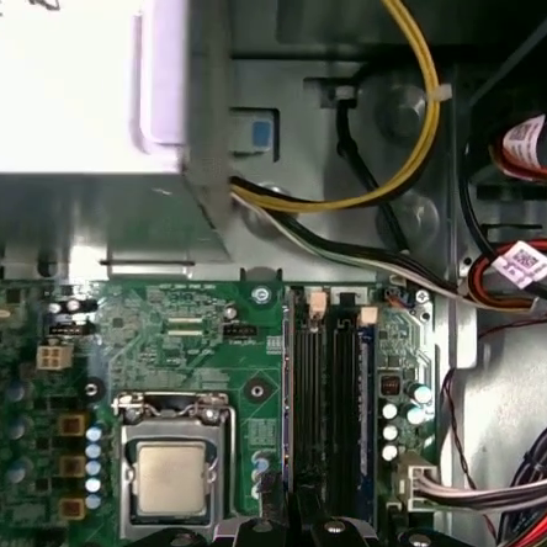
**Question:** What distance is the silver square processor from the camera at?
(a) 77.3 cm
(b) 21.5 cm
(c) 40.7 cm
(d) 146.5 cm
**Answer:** (b)

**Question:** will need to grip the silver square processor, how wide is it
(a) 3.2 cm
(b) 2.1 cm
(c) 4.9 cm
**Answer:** (a)

